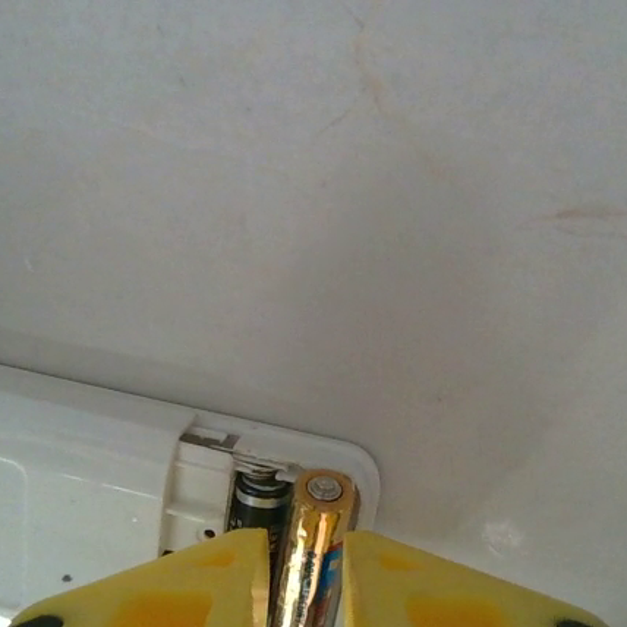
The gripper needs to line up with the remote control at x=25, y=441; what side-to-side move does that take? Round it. Best guess: 5 centimetres left.
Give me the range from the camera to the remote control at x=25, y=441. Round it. Approximately 10 centimetres.
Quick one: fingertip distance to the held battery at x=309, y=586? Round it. It's 1 centimetre.
